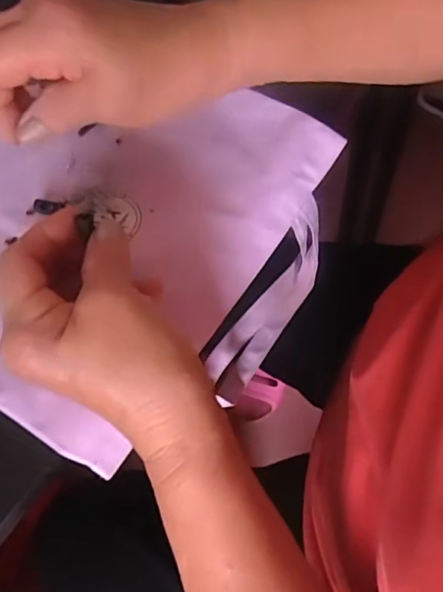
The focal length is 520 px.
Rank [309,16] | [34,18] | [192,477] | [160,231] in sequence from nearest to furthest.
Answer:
[192,477] < [34,18] < [309,16] < [160,231]

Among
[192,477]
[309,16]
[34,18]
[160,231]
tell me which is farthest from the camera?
[160,231]

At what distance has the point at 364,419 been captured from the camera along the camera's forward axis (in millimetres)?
287

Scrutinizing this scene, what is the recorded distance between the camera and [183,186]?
0.354 meters

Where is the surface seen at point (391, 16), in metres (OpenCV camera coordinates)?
(0.100, -0.159, 0.299)

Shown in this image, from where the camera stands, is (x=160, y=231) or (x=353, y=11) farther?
(x=160, y=231)

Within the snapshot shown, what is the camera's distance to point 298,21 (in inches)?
10.86

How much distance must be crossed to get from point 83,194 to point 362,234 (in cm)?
32.0

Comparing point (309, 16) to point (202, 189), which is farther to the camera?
point (202, 189)

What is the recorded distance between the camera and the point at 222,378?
424mm

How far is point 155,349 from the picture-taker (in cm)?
23.7

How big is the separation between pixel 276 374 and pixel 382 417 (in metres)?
0.330

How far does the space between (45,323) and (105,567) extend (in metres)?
0.533

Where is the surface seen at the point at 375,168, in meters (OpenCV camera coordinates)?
(0.159, -0.127, 0.520)

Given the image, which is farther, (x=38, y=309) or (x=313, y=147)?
(x=313, y=147)

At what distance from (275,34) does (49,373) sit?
0.202 meters

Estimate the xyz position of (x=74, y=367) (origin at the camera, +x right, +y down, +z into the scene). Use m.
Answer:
(-0.062, 0.032, 0.233)

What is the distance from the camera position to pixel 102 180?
0.362 meters

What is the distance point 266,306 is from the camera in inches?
16.57

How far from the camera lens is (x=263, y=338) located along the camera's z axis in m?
0.427

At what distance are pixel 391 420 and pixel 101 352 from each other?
15.1 cm

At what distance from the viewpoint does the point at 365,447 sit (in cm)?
27.9

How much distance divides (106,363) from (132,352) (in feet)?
0.038
